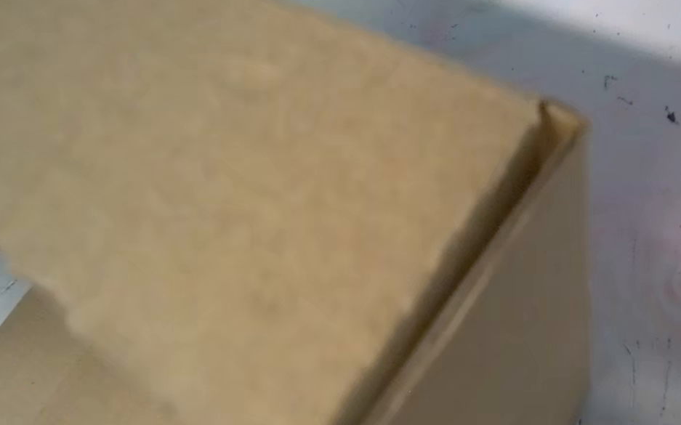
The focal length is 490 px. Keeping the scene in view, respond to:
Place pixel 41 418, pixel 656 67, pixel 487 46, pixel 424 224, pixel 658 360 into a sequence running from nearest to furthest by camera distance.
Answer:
1. pixel 424 224
2. pixel 658 360
3. pixel 656 67
4. pixel 487 46
5. pixel 41 418

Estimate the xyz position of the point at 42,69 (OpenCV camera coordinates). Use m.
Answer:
(-0.041, -0.019, 0.091)

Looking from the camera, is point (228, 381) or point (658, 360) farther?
point (658, 360)

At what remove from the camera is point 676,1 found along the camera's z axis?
0.191m

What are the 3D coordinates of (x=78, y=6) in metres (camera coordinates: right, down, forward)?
(-0.038, -0.030, 0.095)

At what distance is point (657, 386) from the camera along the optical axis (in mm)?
142

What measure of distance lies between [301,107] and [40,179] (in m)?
0.037

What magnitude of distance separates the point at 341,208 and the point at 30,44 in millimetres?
62

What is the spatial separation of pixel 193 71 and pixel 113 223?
0.022 m

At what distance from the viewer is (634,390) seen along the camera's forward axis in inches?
5.72

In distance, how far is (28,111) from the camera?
3.45 inches

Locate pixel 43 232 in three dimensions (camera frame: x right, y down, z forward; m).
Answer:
(-0.035, 0.003, 0.075)

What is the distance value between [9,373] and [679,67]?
1.073 feet

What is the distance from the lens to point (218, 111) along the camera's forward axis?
0.241ft

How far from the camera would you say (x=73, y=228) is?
73 mm

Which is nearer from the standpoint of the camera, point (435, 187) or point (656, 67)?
point (435, 187)

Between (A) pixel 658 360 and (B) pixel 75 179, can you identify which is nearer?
(B) pixel 75 179

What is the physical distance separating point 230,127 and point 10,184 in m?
0.031

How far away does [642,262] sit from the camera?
0.159 meters

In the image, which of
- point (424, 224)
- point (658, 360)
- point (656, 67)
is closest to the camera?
point (424, 224)

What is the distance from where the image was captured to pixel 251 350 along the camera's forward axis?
0.057m

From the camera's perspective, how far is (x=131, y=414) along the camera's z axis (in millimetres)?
236

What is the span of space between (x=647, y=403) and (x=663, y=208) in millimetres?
69
